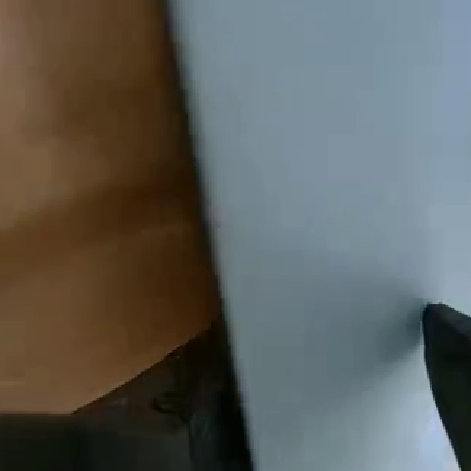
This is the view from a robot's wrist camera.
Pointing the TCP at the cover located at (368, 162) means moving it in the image up.
